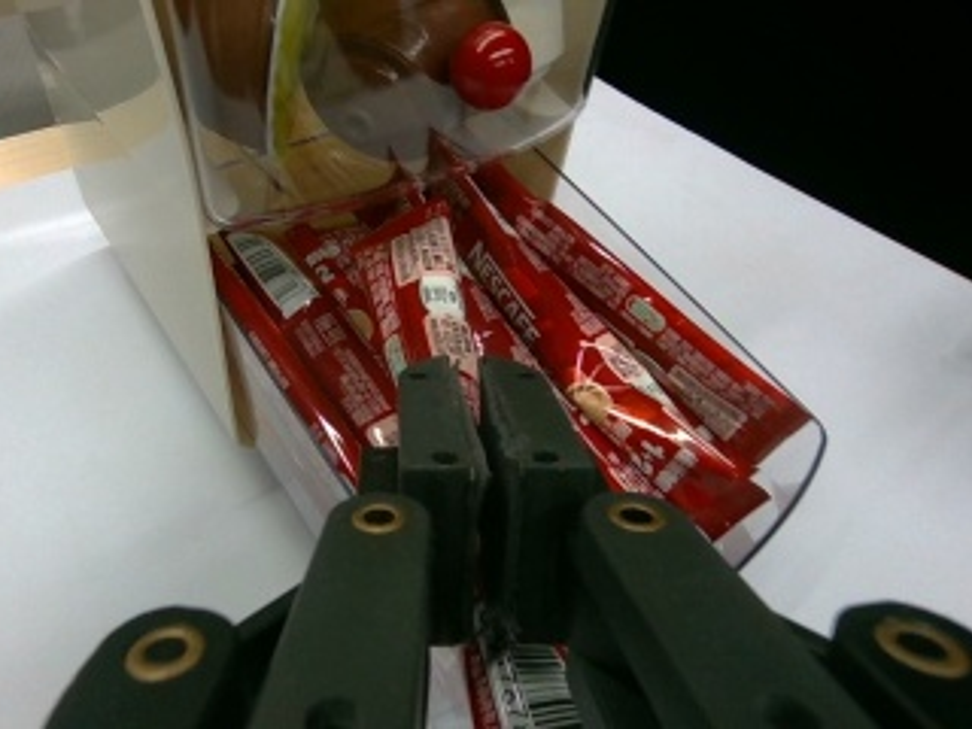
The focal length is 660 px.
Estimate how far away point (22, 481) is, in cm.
22.0
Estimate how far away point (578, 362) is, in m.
0.194
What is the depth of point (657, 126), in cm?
41.9
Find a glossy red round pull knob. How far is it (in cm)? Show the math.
Pixel: (490, 68)
Edge pixels: (464, 39), (518, 93)
Span in the image = √((518 - 464)² + (93 - 39)²) = 76 px
True span ≈ 1.6 cm
Depth = focal length · true span / span in the image = 660 · 1.6 / 76 = 13.9 cm
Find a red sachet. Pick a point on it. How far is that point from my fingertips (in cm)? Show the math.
Where the fingertips would meet: at (469, 408), depth ≈ 11.4 cm
Red sachet: at (727, 396), depth ≈ 18.7 cm
Ahead = object depth - fingertip depth = 18.7 - 11.4 = 7.3 cm
Right of the fingertips ≈ 8.0 cm
Down from the fingertips ≈ 0.1 cm
Distance = √(ahead² + right² + down²) = √(7.3² + 8.0² + 0.1²) = 10.8 cm
